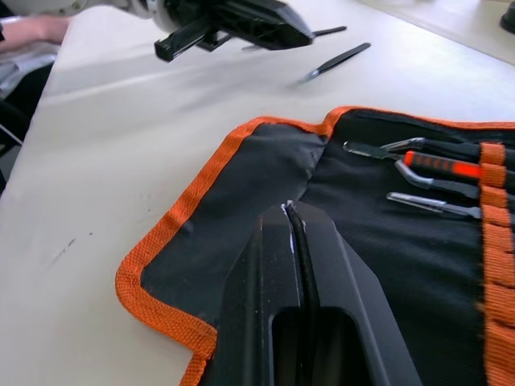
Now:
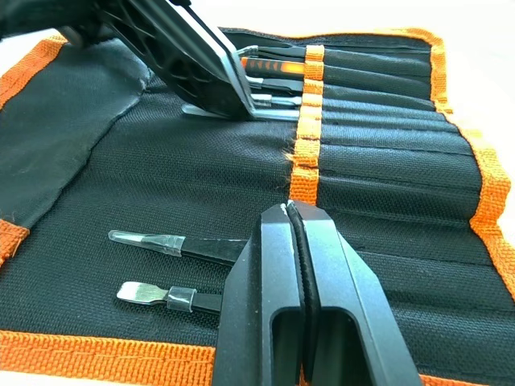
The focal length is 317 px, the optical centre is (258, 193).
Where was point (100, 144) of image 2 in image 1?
hidden
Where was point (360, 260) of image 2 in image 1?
on the gripper
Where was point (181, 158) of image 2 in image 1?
hidden
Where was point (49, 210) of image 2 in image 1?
hidden
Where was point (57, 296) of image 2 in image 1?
out of view
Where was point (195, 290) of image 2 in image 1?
out of view
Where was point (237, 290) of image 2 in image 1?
on the gripper
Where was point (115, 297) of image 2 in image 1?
out of view
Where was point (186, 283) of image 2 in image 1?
out of view
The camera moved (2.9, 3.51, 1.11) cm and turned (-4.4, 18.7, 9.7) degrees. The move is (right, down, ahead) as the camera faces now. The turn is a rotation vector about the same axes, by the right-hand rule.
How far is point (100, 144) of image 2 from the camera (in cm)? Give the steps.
Match in image 1: hidden, so can't triangulate
Depth by eye ≈ 13.6 cm
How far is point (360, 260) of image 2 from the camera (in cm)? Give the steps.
Match in image 1: it moves with the camera, so can't triangulate
Depth by eye ≈ 6.7 cm
